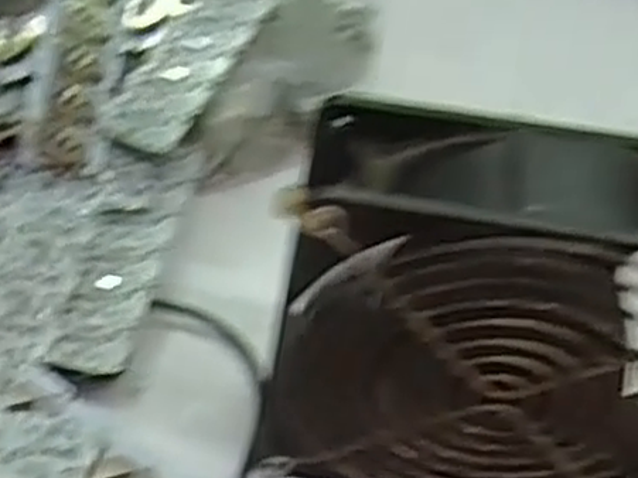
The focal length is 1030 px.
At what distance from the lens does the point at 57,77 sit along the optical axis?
36.0cm

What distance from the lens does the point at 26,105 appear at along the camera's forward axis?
35.4 cm

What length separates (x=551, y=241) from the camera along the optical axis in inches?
9.42

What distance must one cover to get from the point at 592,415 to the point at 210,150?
16.7cm

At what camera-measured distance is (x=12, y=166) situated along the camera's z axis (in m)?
0.34

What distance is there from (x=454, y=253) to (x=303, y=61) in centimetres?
17.8

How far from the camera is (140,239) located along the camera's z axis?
34.4 cm

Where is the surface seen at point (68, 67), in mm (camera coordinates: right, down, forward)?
(-90, -62, 364)

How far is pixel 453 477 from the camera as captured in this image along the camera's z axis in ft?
1.00

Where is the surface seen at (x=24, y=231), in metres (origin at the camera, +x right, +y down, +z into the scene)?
(-0.095, -0.003, 0.322)

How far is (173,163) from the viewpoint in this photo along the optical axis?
37.1 centimetres

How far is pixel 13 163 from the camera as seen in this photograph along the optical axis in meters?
0.34

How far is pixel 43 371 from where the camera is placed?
11.94 inches

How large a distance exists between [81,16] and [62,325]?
0.418 ft

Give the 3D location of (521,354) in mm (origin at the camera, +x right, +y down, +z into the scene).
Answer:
(49, 29, 266)

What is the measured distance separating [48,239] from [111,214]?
3.0 centimetres
